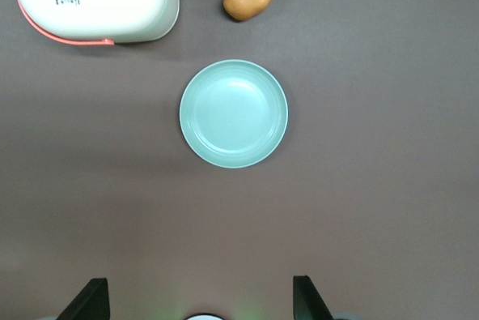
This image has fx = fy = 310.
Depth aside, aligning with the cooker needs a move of 14 cm to the left and 22 cm up.
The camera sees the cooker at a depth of 38 cm.
